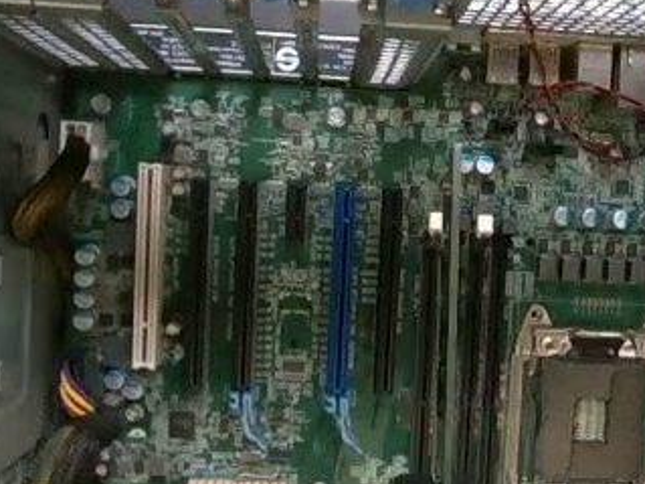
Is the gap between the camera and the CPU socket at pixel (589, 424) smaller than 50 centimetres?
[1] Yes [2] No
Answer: [1]
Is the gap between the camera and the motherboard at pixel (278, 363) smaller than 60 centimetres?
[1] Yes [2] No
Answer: [1]
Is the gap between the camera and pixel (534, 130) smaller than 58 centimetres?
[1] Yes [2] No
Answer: [1]
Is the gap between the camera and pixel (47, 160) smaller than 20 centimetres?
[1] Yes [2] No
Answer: [2]
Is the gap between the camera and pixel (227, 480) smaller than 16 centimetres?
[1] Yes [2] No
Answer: [2]
